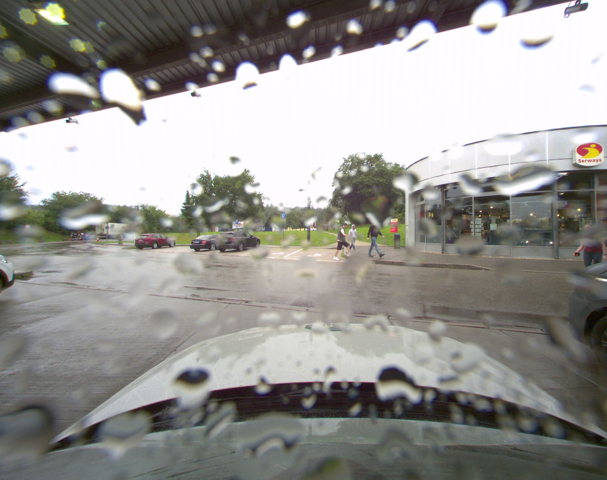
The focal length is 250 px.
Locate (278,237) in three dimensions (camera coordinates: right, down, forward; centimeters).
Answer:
(-289, -31, 3022)

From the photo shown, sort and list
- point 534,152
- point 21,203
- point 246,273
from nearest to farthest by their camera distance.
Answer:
point 246,273 < point 534,152 < point 21,203

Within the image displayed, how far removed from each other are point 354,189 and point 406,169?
3239 cm

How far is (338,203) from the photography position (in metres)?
46.4

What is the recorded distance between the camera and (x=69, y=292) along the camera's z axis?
692 centimetres

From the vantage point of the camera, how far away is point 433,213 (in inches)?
772

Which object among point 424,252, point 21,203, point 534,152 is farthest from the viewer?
point 21,203

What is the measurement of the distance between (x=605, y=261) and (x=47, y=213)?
250 ft

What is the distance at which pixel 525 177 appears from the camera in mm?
10926

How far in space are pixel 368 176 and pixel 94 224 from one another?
218 ft

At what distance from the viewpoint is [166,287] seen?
730cm

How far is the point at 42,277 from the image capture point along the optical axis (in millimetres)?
9535

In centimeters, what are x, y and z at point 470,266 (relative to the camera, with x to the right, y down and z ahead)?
(614, 96, 897)

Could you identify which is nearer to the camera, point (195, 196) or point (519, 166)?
point (519, 166)

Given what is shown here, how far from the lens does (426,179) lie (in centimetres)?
1394

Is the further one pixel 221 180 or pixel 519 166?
pixel 221 180

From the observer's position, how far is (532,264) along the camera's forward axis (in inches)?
360

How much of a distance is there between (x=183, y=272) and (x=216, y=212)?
4442cm

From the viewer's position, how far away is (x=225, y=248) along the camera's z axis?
20.3 meters

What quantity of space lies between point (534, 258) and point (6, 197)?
65.7 metres

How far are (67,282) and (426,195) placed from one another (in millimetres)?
18164

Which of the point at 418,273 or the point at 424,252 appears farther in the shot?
the point at 424,252

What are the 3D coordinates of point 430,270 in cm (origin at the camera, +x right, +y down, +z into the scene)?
(459, 108, 893)
